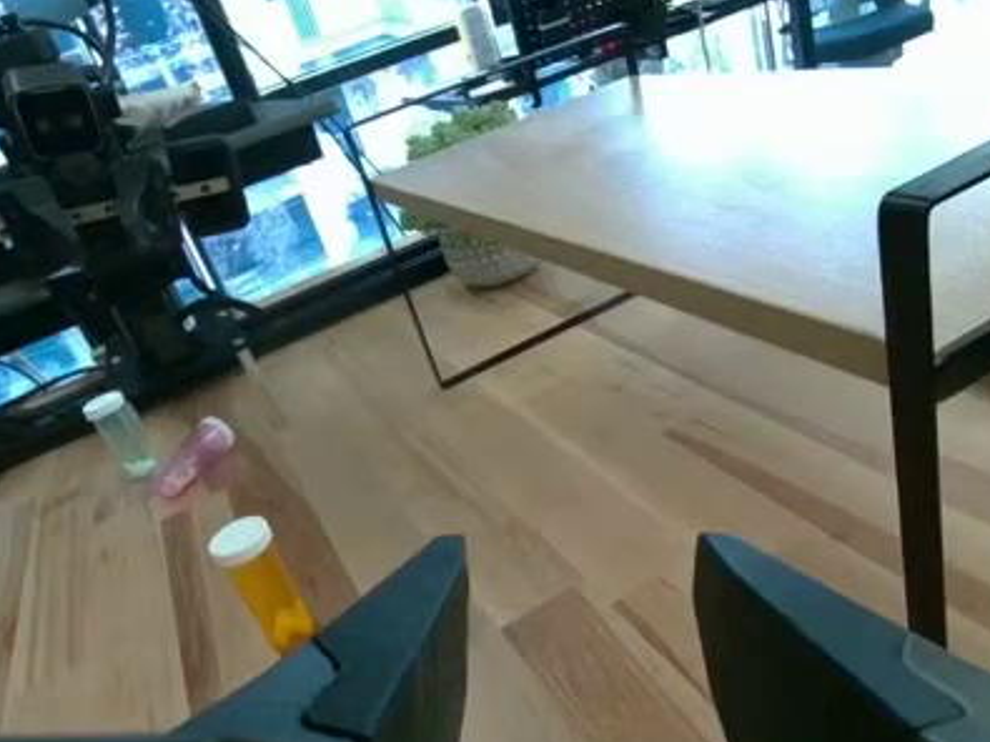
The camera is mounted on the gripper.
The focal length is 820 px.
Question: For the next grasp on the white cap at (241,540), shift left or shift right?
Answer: Left

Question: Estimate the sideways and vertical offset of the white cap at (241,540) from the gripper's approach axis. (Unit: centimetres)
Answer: Left: 12.9 centimetres, down: 11.1 centimetres

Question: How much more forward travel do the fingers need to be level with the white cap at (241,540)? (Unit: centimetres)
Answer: 21.1 centimetres

